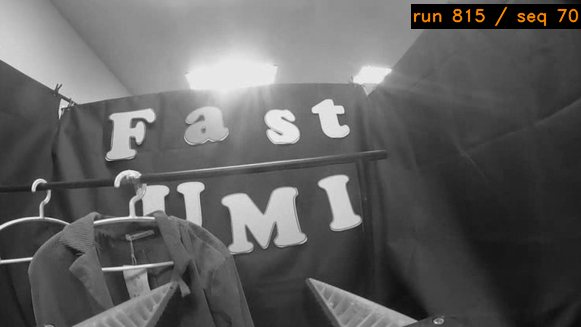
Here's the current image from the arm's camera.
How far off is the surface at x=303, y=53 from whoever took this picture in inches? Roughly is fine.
112
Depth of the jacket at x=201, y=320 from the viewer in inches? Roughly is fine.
14
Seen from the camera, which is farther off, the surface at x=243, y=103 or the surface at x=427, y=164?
surface at x=243, y=103
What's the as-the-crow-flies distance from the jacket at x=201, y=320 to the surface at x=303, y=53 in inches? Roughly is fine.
123
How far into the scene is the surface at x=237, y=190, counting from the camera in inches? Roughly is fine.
46
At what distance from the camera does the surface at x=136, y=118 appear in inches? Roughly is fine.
46
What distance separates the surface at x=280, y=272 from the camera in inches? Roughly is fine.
40
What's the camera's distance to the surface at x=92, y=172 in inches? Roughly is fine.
39
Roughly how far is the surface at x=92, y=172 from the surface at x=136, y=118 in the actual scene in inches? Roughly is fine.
16
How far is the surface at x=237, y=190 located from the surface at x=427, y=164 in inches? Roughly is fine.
34
